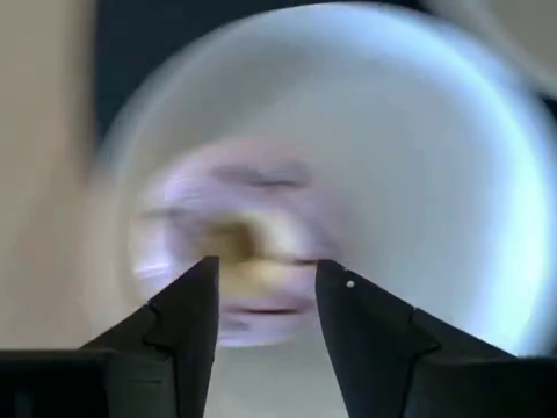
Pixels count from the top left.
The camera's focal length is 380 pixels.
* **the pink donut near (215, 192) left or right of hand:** Left
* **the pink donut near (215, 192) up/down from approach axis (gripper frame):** Up 0.8 cm
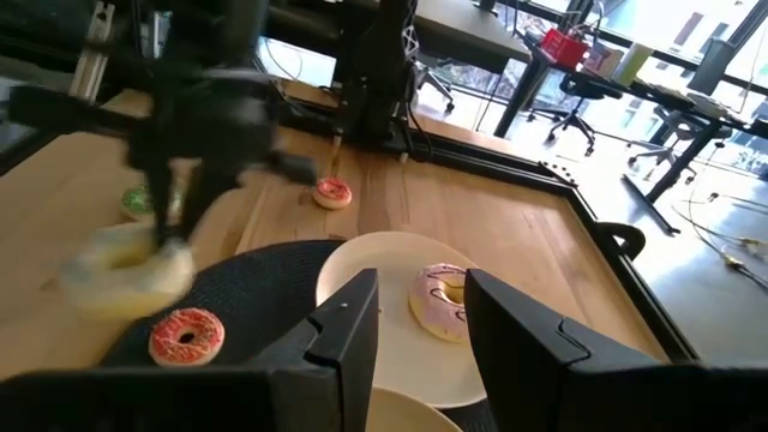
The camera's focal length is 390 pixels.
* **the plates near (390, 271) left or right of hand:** Left
